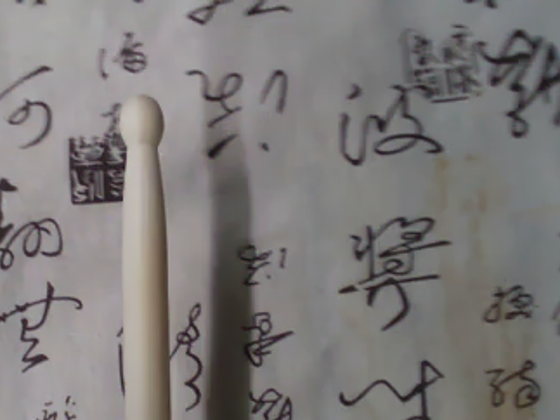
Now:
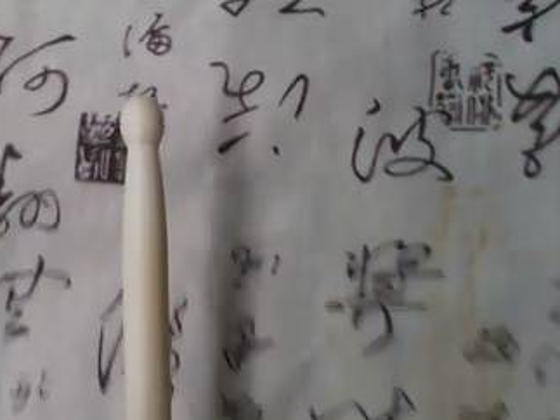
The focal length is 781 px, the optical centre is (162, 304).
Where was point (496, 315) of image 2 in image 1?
[509, 274]
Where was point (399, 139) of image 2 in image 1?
[384, 119]
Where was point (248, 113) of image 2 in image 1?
[232, 115]
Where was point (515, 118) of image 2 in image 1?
[494, 82]
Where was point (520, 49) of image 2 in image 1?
[486, 16]
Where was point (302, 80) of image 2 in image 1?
[280, 76]
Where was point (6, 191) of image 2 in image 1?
[5, 225]
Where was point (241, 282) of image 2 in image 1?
[251, 279]
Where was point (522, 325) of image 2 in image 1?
[536, 280]
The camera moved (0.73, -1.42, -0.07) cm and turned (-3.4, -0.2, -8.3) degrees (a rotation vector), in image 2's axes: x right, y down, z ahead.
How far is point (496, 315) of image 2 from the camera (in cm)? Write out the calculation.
Match in image 1: (509, 274)
Lens distortion: small
Corrected for the turn = (509, 274) rotated by (3.4, 0.2, 8.3) degrees = (517, 278)
Parallax in y = 278 - 315 = -37 px
Pixels from centre = 278 - 304 = -26 px
Depth = (focal length * move down - pixels from centre * move ahead) / parallax = (781 * (-1.42) - (-26) * (-0.07)) / (-37) = (-1109.02 - 1.82) / (-37) = -1110.84 / (-37) = 30.0 cm
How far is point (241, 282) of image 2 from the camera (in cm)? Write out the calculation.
Match in image 1: (251, 279)
Lens distortion: small
Corrected for the turn = (251, 279) rotated by (3.4, 0.2, 8.3) degrees = (260, 246)
Parallax in y = 246 - 282 = -36 px
Pixels from centre = 246 - 304 = -58 px
Depth = (focal length * move down - pixels from centre * move ahead) / parallax = (781 * (-1.42) - (-58) * (-0.07)) / (-36) = (-1109.02 - 4.06) / (-36) = -1113.08 / (-36) = 30.9 cm
